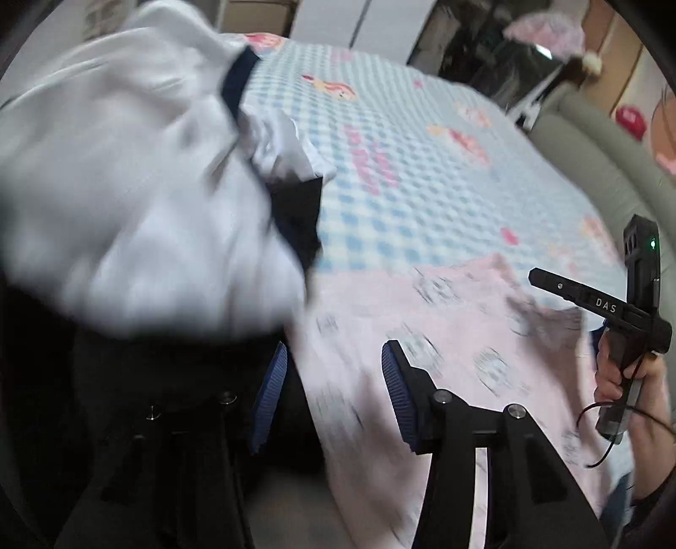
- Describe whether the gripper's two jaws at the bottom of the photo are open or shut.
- The gripper's jaws are open.
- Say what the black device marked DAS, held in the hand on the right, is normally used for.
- unsure, perhaps gripping or recording demonstrations
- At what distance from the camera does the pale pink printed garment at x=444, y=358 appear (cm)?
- The pale pink printed garment at x=444, y=358 sits about 16.8 cm away.
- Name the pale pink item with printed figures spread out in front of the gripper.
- a printed garment or cloth
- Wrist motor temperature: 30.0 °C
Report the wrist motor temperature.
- The wrist motor temperature is 30.0 °C.
